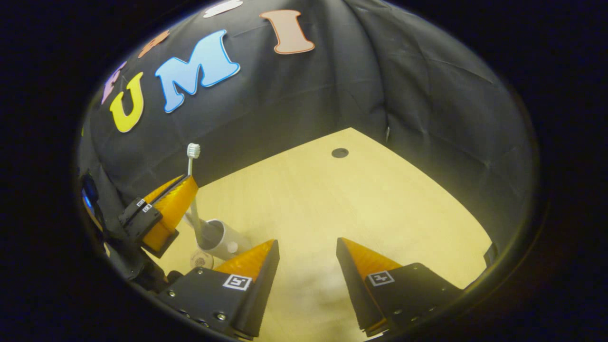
Out of the desktop located at [342, 199] and the point at [337, 132], the one further from the camera is the point at [337, 132].
The point at [390, 256] appears at a camera distance of 8.3 in.
The nearer to the camera, of the point at [192, 135] and the point at [367, 257], is the point at [367, 257].
